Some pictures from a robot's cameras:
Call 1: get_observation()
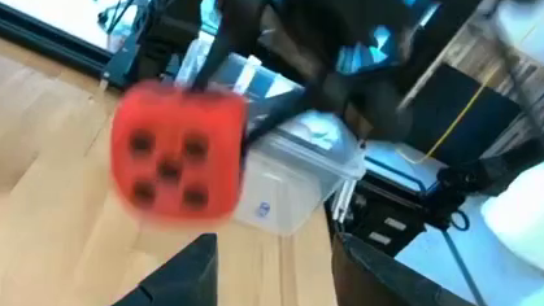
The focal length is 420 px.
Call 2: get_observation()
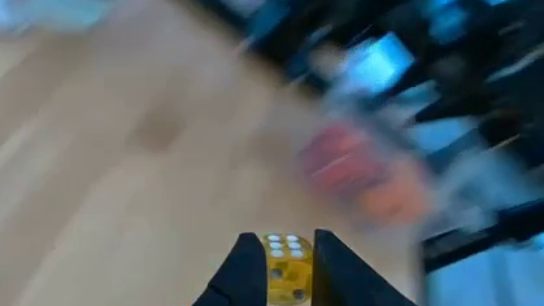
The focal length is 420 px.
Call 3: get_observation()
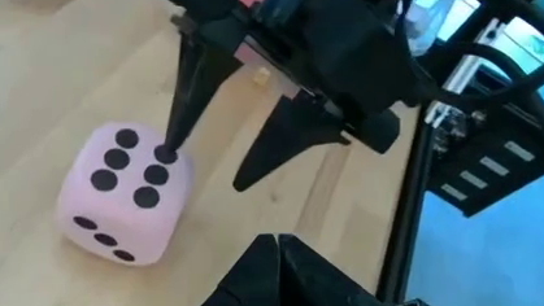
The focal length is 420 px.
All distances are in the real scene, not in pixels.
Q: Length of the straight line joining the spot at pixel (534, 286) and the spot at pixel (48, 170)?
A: Approximately 1.92 meters.
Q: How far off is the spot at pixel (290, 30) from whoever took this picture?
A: The camera is 0.23 meters from the spot at pixel (290, 30).
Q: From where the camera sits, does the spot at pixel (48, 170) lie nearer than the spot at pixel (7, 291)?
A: no
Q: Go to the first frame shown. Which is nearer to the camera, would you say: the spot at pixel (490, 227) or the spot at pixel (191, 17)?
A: The spot at pixel (191, 17) is nearer the lens.
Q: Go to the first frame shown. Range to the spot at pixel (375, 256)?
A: About 0.09 meters.
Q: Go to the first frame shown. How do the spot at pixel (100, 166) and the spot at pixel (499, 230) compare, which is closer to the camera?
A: the spot at pixel (100, 166)
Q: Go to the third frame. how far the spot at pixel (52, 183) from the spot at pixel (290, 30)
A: Best guess: 0.24 meters.
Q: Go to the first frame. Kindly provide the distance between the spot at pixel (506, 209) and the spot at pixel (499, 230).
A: The distance is about 0.19 meters.
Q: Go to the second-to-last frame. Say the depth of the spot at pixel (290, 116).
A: 0.69 meters, roughly.
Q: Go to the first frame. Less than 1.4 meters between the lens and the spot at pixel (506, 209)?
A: no
